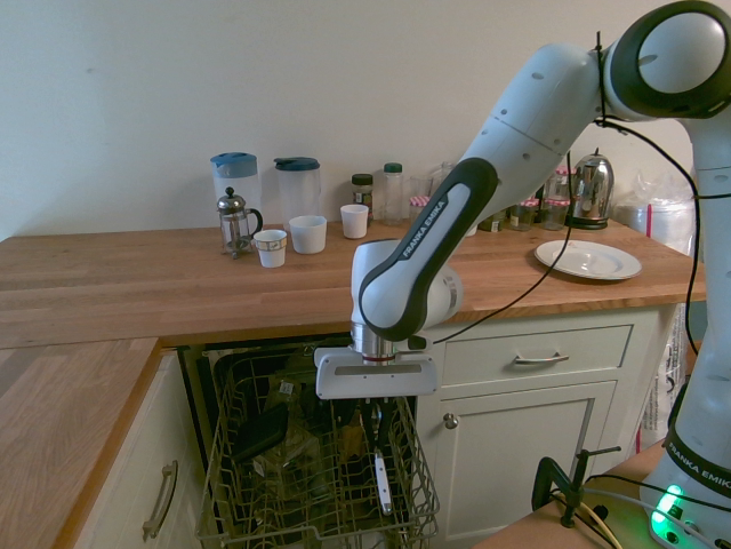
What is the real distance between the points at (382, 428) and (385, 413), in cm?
2.6
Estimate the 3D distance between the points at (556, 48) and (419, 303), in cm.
33.8
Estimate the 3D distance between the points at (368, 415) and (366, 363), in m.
0.092
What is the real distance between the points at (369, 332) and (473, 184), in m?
0.286
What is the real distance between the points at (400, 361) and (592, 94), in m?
0.460
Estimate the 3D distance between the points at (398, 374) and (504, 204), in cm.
33.0
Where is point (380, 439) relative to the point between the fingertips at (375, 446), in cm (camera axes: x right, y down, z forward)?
0.9, -1.6, -1.2
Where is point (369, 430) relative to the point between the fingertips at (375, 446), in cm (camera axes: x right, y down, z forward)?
-1.0, -3.2, -1.6
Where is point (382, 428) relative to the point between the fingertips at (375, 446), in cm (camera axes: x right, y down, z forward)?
1.1, -3.6, -1.4
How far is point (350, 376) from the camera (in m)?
0.741
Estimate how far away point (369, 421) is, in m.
0.759
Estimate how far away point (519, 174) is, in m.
0.557
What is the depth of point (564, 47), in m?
0.527
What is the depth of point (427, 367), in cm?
75.0
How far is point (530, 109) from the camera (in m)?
0.535
